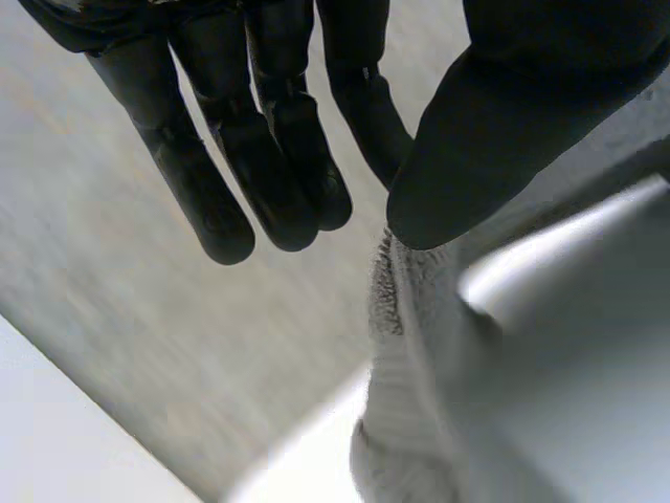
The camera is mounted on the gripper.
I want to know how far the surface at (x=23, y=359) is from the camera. 52.3 centimeters.
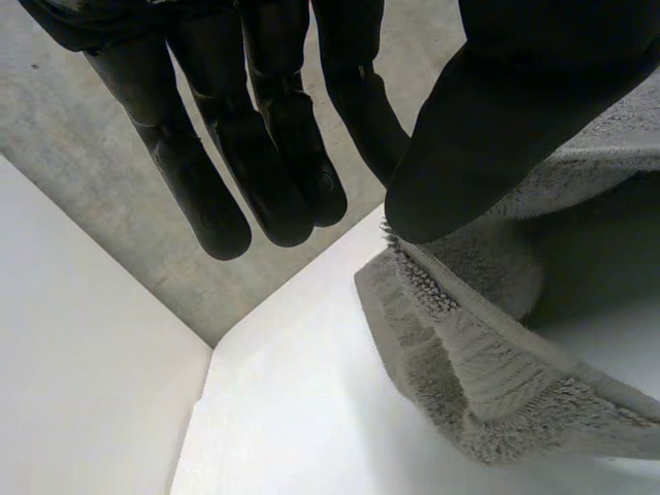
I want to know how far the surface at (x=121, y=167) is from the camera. 60.2 centimeters.
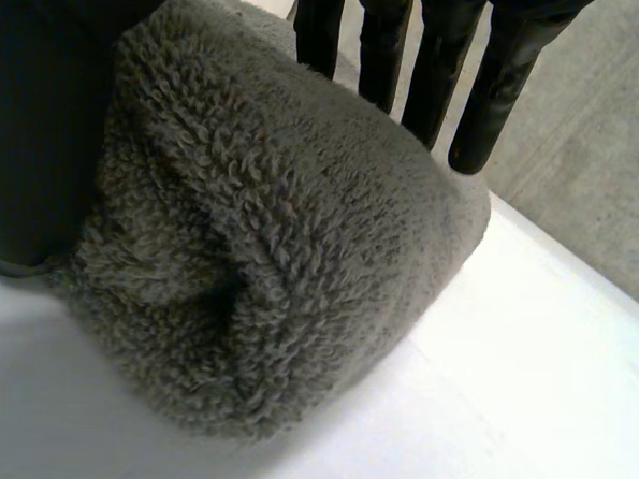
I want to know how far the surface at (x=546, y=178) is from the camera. 61.4 centimeters.
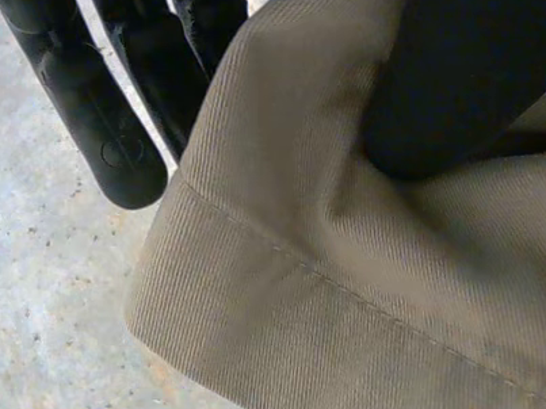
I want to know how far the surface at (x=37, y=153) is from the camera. 73.4 centimeters.
